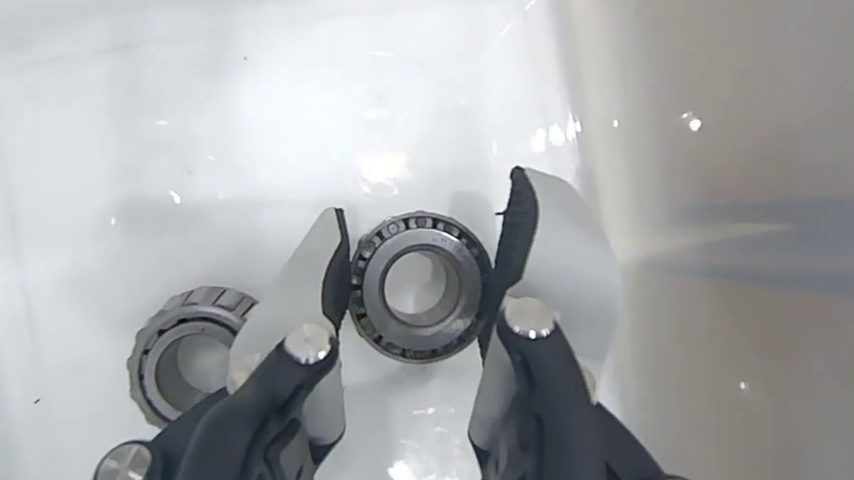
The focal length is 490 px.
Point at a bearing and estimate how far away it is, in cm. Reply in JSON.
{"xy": [425, 305], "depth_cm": 13.1}
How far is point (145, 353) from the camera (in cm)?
11.9
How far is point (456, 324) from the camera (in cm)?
12.0
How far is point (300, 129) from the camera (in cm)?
13.6
